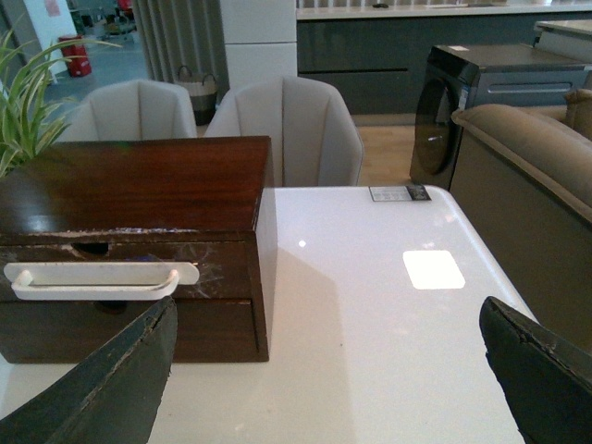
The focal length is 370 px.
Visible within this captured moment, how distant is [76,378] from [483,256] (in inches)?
28.79

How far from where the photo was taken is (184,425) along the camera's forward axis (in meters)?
0.422

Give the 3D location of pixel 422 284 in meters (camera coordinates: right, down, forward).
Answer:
(0.214, 0.099, 0.626)

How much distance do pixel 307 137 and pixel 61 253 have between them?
0.864 m

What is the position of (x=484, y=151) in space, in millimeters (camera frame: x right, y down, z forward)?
(784, -314, 1527)

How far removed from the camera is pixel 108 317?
43.3 cm

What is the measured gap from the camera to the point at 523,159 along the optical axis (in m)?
1.258

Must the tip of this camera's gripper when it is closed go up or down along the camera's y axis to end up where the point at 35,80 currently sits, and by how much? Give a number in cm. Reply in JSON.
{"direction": "up", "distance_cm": 30.4}

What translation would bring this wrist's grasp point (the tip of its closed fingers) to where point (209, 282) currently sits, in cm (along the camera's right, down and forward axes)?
(-10.3, 3.9, 30.2)

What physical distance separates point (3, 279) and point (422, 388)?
0.504 m

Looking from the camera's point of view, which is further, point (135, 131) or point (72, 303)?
point (135, 131)

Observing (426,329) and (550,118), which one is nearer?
(426,329)

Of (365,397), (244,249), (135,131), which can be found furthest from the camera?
(135,131)

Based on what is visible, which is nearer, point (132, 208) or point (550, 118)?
point (132, 208)

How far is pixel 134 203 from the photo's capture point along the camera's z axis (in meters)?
0.418

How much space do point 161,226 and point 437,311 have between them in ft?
1.414

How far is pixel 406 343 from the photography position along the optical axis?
52.0 cm

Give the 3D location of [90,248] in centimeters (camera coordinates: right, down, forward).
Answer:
(-22.1, 2.4, 39.2)

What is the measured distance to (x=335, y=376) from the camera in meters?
0.475

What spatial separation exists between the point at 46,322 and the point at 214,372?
210mm

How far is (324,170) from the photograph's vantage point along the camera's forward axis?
115.2cm

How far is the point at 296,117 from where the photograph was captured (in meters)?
1.123

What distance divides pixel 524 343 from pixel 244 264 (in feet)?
1.064

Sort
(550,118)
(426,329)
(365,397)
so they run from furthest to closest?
(550,118) > (426,329) > (365,397)

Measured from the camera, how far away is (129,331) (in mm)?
83

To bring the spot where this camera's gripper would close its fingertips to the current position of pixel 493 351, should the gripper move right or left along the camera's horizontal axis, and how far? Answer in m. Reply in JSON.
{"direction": "right", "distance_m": 0.043}

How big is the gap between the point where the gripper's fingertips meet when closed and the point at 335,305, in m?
0.497
